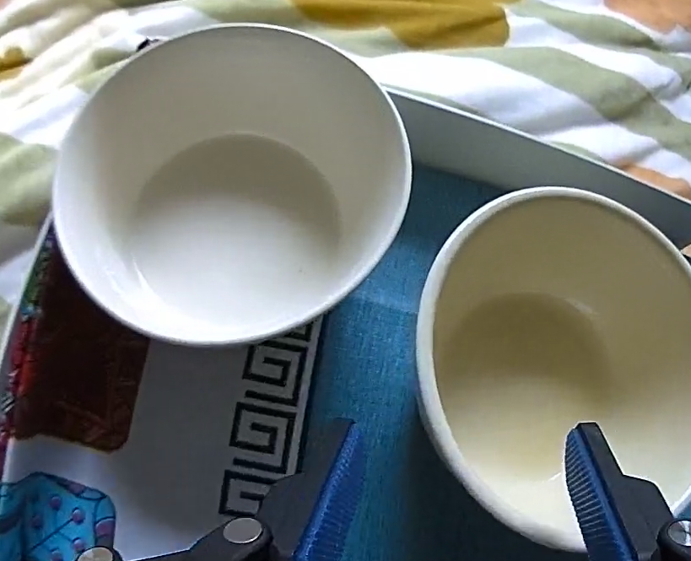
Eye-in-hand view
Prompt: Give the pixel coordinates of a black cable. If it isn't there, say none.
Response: none

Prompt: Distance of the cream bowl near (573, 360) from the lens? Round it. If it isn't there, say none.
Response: Relative to the camera, the cream bowl near (573, 360) sits at a depth of 7 inches.

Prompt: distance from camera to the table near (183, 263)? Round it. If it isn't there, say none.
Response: none

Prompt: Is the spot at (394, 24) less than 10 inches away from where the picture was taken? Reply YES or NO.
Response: NO

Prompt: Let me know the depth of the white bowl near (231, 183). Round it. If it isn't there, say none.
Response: The white bowl near (231, 183) sits 8 inches from the camera.

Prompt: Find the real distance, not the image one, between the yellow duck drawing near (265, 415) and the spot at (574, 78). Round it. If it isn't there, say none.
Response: none

